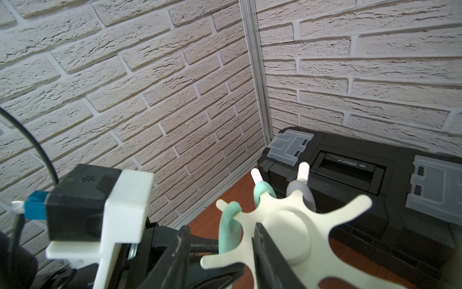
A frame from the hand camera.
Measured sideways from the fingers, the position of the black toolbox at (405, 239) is 303 mm right.
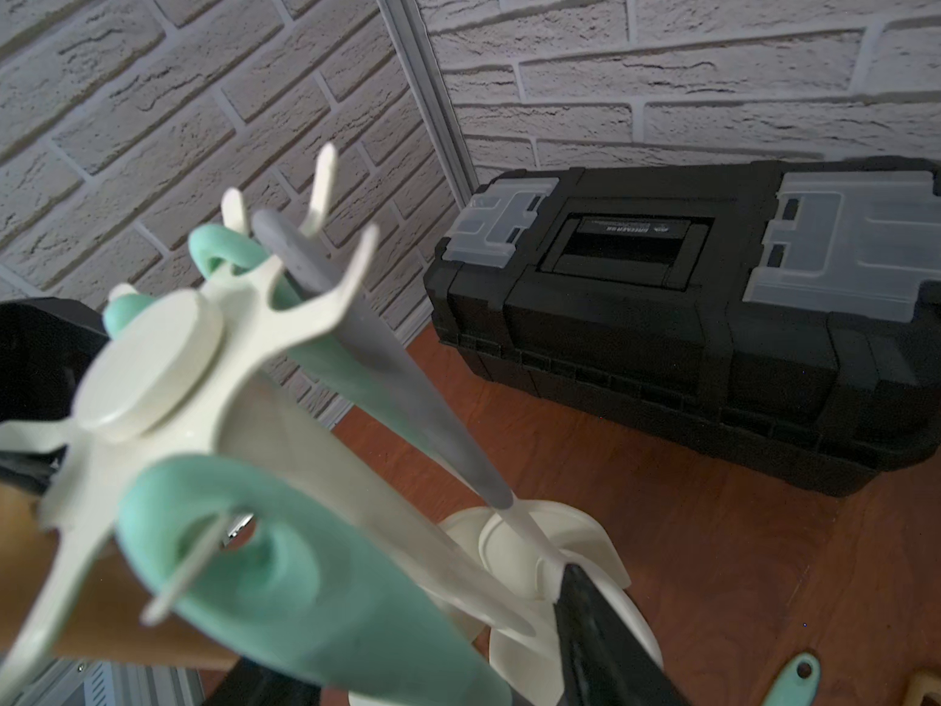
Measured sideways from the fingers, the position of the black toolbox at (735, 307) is 196 mm right.
